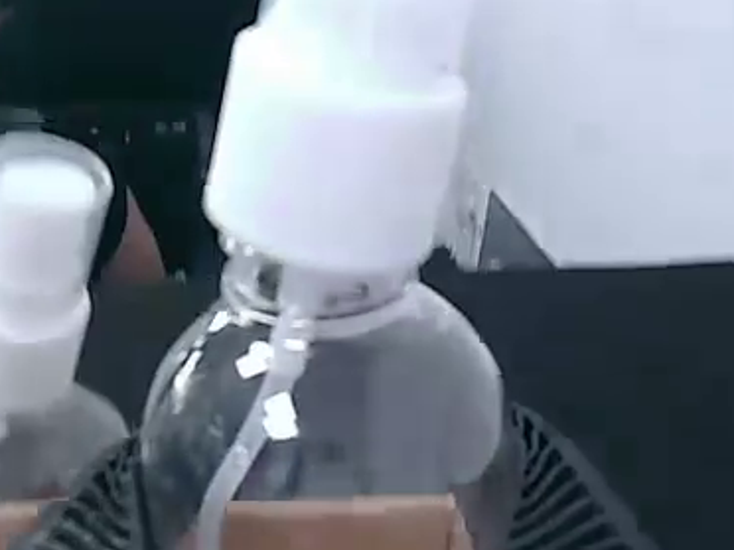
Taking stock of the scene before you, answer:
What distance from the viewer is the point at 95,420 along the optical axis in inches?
6.33

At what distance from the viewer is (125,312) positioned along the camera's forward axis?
0.355 meters

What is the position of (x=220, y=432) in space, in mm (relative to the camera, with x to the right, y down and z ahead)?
(-17, 18, 102)

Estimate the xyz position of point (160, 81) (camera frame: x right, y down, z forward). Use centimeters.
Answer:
(-43.7, -41.0, 190.1)

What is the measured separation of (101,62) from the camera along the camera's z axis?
1841 millimetres

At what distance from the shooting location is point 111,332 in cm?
34.4

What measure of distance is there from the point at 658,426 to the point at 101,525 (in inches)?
9.25

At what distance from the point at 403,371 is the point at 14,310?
0.068 meters

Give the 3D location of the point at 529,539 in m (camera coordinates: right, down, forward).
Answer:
(0.018, 0.029, 0.100)

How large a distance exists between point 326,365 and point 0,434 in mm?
75

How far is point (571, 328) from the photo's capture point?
0.348 metres

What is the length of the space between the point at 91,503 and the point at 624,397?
9.46 inches

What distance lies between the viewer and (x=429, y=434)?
0.336ft

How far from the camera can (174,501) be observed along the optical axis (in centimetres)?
10.6

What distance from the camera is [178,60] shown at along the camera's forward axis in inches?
74.43

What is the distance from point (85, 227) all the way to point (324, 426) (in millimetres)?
58

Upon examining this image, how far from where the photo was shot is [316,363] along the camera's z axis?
0.099 meters
